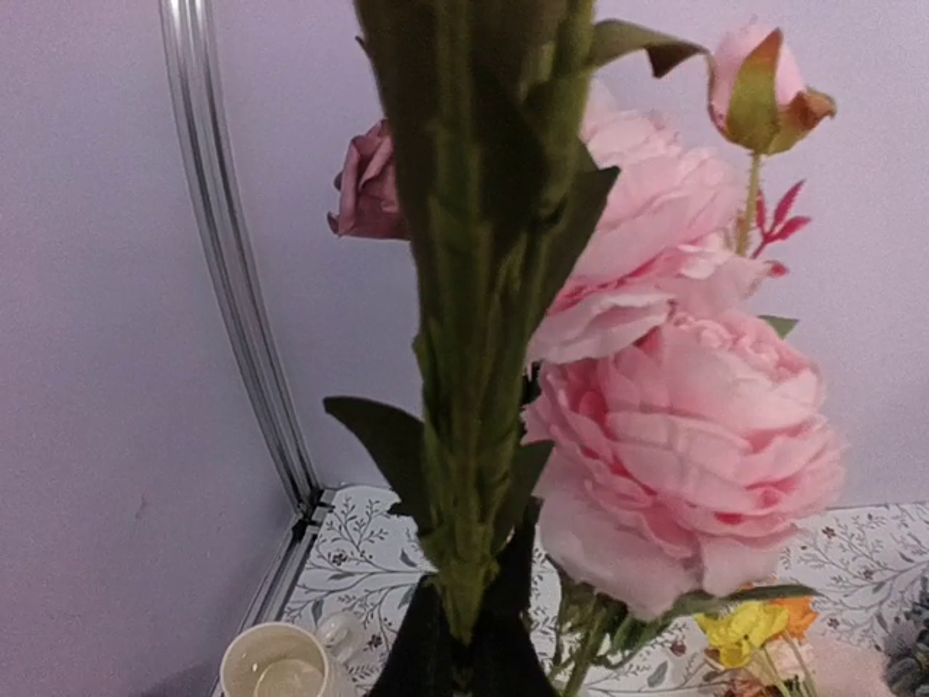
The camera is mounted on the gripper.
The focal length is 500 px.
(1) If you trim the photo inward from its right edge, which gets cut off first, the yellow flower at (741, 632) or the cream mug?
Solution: the yellow flower
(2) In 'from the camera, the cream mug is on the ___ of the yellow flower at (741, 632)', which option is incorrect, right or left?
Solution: right
